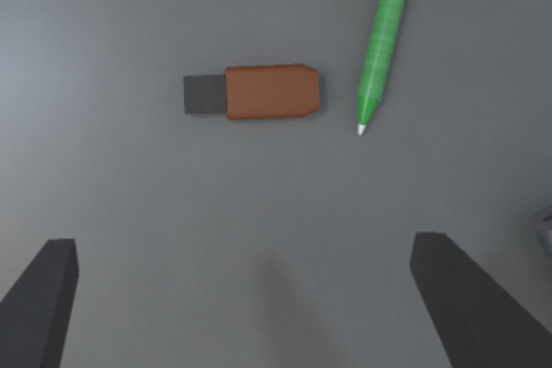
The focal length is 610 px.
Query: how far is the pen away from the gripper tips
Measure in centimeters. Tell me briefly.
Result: About 14.6 cm from the pen.
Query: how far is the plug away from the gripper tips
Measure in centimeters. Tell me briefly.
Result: About 11.6 cm from the plug.
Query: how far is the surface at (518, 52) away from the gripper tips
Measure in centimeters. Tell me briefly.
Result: About 17.9 cm from the surface at (518, 52).
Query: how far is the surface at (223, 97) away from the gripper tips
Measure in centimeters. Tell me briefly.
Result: About 11.6 cm from the surface at (223, 97).
